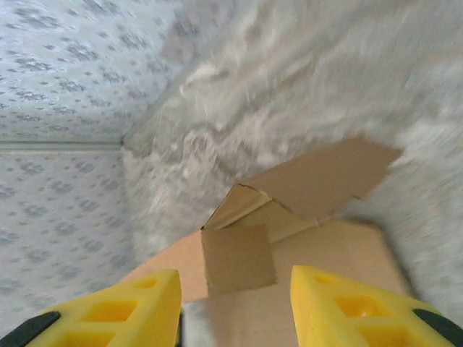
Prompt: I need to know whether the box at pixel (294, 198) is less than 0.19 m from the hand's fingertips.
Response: yep

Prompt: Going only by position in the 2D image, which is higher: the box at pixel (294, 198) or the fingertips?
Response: the box at pixel (294, 198)

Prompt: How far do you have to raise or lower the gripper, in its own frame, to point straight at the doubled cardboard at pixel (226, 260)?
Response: 0.066 m down

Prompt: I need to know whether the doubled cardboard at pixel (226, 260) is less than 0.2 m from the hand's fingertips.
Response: yep

